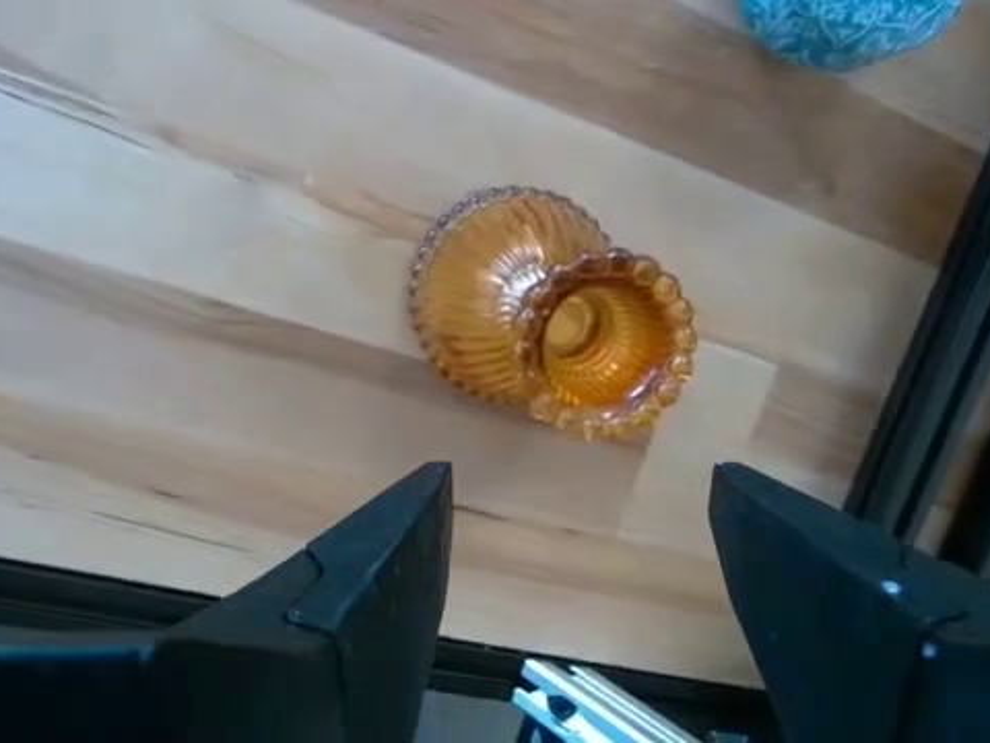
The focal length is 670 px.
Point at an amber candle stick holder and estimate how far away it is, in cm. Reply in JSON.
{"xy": [551, 316], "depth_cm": 13.4}
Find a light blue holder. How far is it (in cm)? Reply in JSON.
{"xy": [832, 34], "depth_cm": 18.5}
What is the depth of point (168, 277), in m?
0.20
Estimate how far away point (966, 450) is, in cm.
26.6
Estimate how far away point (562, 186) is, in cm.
21.7
